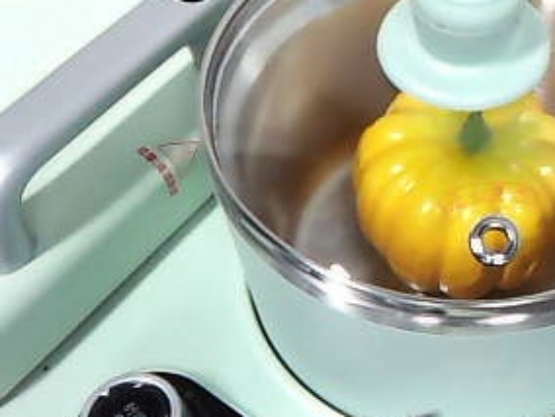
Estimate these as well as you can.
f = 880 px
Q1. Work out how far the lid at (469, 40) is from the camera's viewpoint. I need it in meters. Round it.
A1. I'd say 0.23 m.

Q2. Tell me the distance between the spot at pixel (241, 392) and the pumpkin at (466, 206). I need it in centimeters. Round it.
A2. About 10 cm apart.

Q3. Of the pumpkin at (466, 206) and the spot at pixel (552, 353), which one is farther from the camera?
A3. The pumpkin at (466, 206) is the more distant one.

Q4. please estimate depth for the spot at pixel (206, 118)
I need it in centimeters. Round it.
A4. Depth: 26 cm.

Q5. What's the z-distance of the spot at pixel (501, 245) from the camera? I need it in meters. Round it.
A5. It's roughly 0.26 m from the lens.

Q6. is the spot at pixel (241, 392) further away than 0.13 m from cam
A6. Yep

